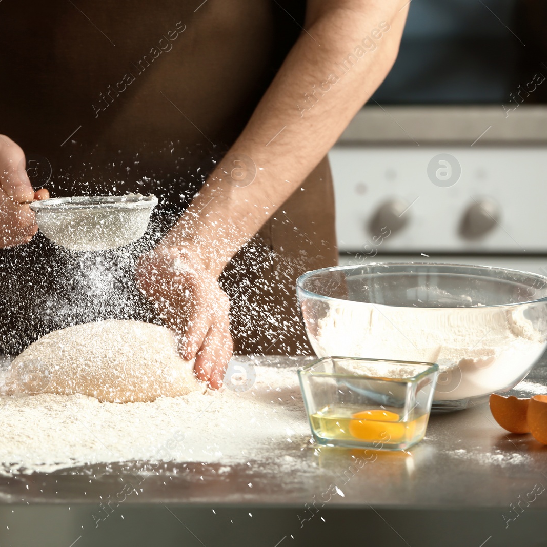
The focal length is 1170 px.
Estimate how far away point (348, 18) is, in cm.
148.8
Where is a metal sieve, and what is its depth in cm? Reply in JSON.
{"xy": [94, 220], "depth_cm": 125.2}
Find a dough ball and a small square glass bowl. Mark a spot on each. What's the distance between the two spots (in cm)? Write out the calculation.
Dough ball: at (106, 363), depth ≈ 113.7 cm
Small square glass bowl: at (367, 401), depth ≈ 97.0 cm
Gap across the image ≈ 22.2 cm
Depth gap = 113.7 − 97.0 = 16.7 cm
Straight-line distance = √(gap across the image² + depth gap²) = √(22.2² + 16.7²) = 27.8 cm
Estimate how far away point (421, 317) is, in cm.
104.4
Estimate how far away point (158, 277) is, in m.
1.315
